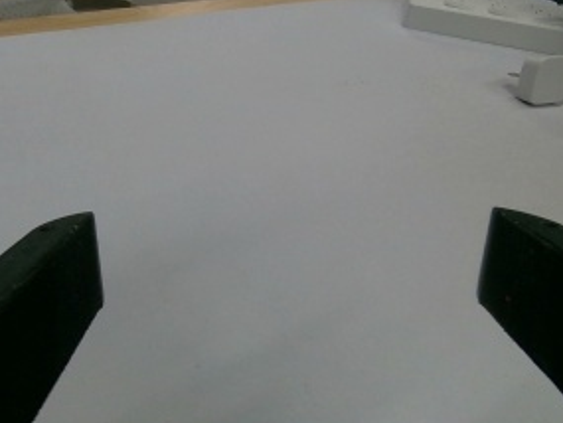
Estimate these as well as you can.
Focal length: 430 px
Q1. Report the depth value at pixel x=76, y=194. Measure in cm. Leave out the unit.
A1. 22.0

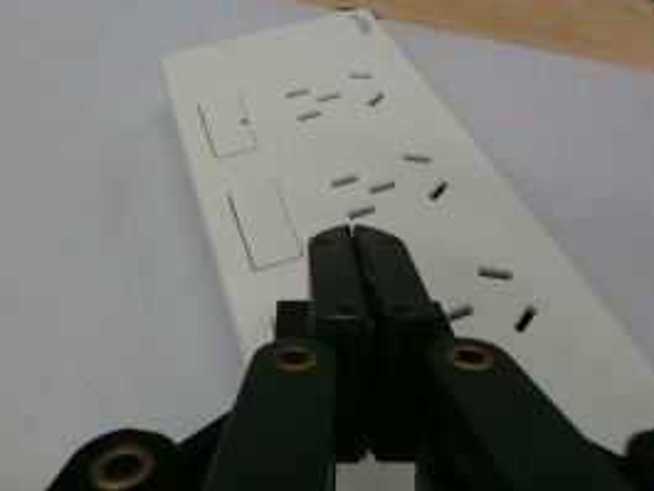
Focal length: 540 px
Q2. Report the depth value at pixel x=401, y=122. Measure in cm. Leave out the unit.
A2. 17.0

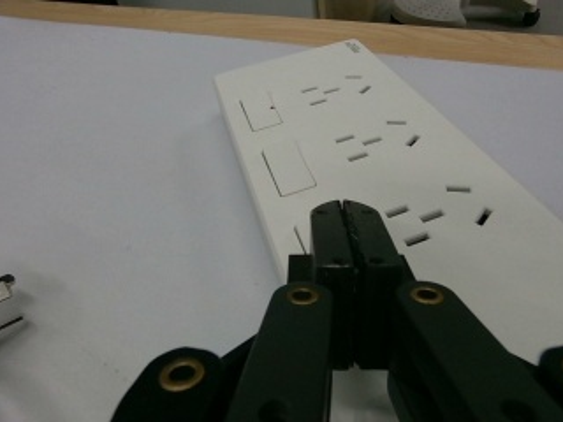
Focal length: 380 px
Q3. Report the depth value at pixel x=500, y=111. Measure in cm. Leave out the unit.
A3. 18.8

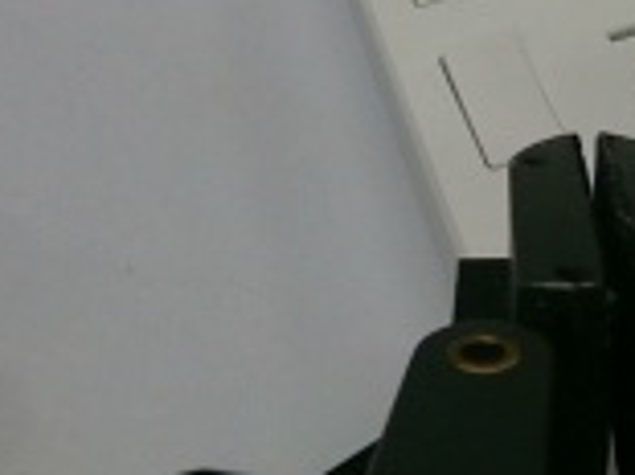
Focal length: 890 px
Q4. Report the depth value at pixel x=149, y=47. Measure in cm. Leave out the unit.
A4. 21.7

